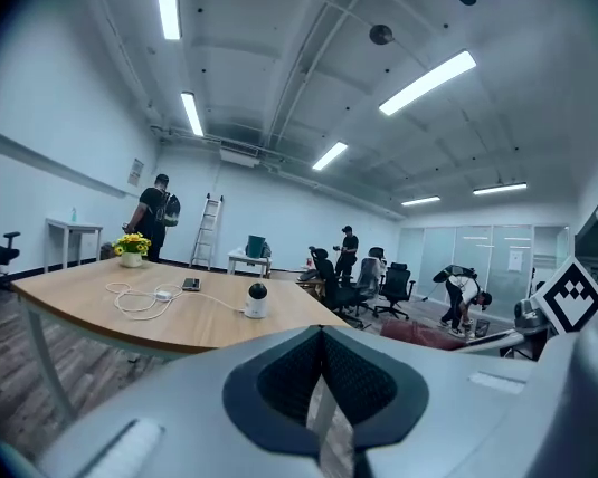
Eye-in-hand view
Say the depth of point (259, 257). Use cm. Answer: Approximately 224.3 centimeters.
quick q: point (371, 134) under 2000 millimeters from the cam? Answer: No.
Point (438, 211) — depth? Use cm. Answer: 462.7 centimeters or so.
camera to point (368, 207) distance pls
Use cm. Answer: Its depth is about 564.9 centimeters.
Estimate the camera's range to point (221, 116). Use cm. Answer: 318.2 centimeters from the camera.
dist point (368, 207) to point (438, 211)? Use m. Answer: Around 2.525 meters.
